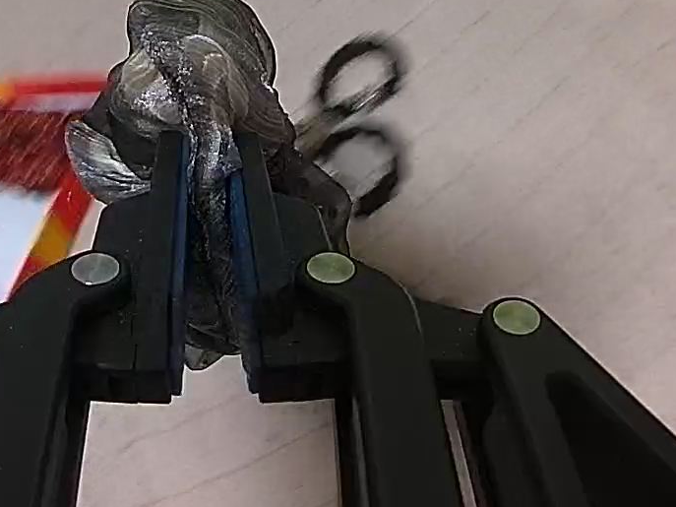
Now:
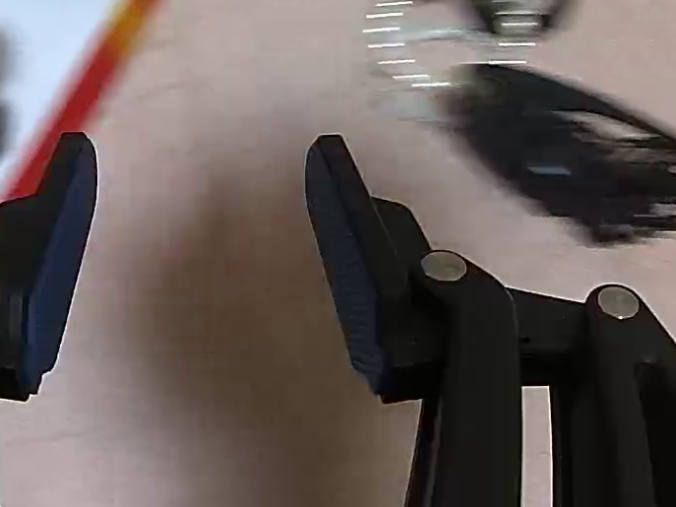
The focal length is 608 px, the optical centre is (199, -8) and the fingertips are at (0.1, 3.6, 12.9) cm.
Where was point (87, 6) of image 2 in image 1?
[26, 231]
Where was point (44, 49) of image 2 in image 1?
out of view
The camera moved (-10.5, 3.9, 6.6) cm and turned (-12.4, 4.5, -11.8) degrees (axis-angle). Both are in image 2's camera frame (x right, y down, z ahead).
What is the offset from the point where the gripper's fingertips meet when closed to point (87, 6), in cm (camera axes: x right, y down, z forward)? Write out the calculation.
In image 1: (26, 231)
Lens distortion: too large to triangulate
Depth ≈ 31.6 cm
Right of the camera = (x − centre x) × depth / focal length = (87 − 199) × 31.6 / 608 = -5.8 cm
Down from the camera = (y − centre y) × depth / focal length = (6 − (-8)) × 31.6 / 608 = 0.7 cm
From the fingertips = (right, down, depth) − fingertips = (-5.8, 0.7, 31.6) − (0.1, 3.6, 12.9) = (-5.9, -2.9, 18.7) cm
Between the fingers? no
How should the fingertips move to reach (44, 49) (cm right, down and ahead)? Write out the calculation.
In image 1: out of view, so can't triangulate
Depth ≈ 30.3 cm
Right of the camera ≈ -7.9 cm
Down from the camera ≈ 2.9 cm
From the fingertips = (right, down, depth) − fingertips = (-7.9, 2.9, 30.3) − (0.1, 3.6, 12.9) = (-8.0, -0.7, 17.4) cm
Between the fingers? no
